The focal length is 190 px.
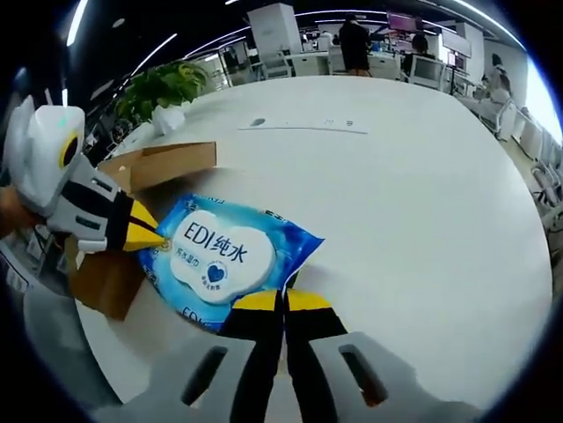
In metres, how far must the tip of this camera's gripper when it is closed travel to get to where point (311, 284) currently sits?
0.031

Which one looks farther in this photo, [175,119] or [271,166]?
[175,119]

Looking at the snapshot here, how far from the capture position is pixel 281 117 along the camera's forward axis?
15.77 inches

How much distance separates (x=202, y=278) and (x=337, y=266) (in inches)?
4.65

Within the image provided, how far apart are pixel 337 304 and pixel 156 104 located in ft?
2.430

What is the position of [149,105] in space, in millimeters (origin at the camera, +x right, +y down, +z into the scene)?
(-433, -339, 424)

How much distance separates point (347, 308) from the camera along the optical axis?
13.0 centimetres

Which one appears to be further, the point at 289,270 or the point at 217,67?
the point at 217,67

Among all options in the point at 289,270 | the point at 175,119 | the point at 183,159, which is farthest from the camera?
the point at 175,119

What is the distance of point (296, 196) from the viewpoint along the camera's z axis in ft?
0.733

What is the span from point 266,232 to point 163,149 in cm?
35.4

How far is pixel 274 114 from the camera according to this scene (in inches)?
16.86

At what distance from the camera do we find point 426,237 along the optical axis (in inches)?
5.83

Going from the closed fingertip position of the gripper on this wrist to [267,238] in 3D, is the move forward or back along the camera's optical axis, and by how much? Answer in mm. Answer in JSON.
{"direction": "forward", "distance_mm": 19}

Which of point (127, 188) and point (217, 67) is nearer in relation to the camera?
point (127, 188)

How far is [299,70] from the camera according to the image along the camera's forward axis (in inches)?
92.29

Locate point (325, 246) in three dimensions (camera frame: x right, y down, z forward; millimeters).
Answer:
(43, 37, 173)

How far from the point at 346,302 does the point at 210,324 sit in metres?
0.110

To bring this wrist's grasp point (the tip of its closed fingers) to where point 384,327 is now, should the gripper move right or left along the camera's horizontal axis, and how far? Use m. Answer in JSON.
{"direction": "right", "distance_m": 0.072}

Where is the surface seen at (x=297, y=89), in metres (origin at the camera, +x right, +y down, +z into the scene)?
(0.058, -0.429, 0.569)

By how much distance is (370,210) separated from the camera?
18.8 cm

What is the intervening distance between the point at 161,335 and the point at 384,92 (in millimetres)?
757

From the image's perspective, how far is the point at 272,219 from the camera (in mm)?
156

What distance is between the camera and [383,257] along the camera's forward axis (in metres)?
0.150

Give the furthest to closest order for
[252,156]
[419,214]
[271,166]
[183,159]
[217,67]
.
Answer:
[217,67]
[252,156]
[271,166]
[183,159]
[419,214]

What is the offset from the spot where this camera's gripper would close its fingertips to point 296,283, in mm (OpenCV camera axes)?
(1, 11, 28)

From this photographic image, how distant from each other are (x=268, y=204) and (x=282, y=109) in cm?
33.1
